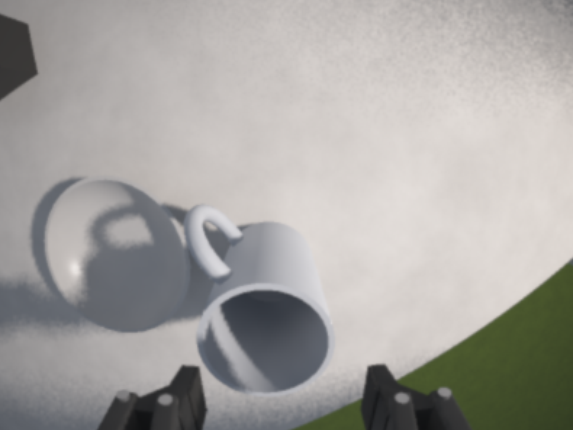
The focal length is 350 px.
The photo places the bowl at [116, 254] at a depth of 251 millimeters.
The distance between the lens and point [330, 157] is 243 millimeters.
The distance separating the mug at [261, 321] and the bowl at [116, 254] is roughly 126 millimeters.
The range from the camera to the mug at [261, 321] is 231 millimeters.
